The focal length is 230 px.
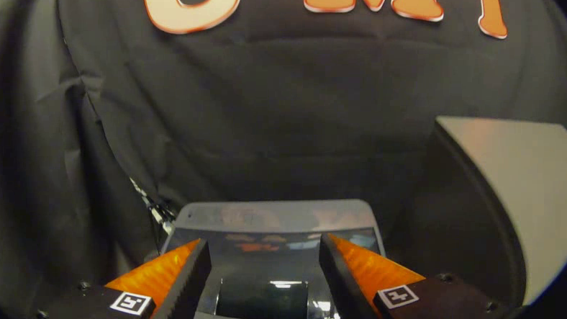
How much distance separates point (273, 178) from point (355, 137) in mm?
288

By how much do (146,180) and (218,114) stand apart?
405mm

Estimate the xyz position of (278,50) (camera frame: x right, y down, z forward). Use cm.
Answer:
(-0.6, -27.8, 46.3)

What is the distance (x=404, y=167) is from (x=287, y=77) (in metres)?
0.455

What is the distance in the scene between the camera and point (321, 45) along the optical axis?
0.447m

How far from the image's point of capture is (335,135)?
1.963ft

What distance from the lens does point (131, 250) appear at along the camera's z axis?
0.748 m

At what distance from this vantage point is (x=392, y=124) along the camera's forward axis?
556mm

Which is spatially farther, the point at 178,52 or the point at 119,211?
the point at 119,211

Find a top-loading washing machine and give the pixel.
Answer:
(270, 219)

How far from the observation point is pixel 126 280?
79 millimetres

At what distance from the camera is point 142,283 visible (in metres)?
0.082

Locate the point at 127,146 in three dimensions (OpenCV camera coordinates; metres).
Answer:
(-0.500, -0.040, 0.626)

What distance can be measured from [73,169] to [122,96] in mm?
303

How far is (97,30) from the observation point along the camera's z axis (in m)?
0.395

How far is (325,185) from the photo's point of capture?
715 millimetres

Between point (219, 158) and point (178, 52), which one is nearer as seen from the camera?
point (178, 52)

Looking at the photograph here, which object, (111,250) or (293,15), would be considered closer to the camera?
(293,15)
